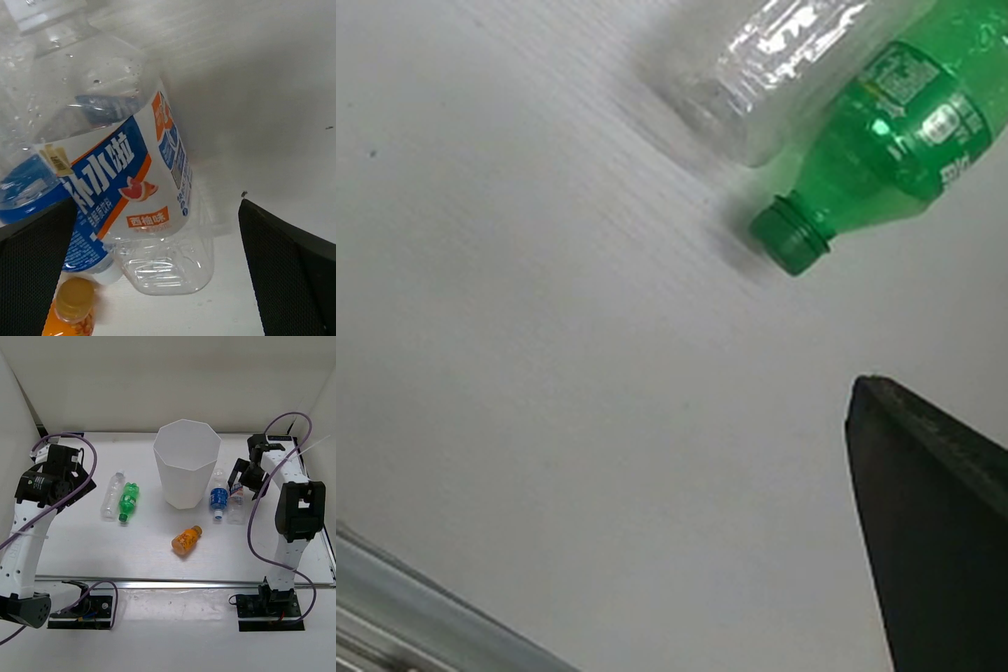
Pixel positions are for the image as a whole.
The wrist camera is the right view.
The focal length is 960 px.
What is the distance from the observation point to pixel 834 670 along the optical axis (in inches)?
19.39

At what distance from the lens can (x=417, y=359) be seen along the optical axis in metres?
0.41

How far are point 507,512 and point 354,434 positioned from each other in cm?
7.7

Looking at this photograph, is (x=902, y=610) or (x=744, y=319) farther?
(x=744, y=319)

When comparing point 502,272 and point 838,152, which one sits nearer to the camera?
point 838,152

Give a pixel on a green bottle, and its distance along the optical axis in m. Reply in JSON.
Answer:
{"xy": [921, 117], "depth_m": 0.368}

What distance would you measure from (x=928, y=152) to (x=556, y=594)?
10.15 inches

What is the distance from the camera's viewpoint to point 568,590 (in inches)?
17.76

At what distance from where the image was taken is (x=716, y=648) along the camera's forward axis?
0.47 metres

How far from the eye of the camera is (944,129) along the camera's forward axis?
370mm

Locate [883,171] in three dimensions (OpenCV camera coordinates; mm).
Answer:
(82, -64, 376)

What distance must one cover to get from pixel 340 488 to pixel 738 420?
0.597 feet

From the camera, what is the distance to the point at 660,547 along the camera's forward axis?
0.46 m

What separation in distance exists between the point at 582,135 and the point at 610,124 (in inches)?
0.48

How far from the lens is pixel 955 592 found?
10.7cm

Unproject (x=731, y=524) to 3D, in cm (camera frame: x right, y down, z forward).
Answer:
(2.8, 8.9, 46.0)

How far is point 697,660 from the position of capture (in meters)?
0.47

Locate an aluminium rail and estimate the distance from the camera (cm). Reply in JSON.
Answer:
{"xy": [463, 610], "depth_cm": 44.5}

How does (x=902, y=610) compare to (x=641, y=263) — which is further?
(x=641, y=263)
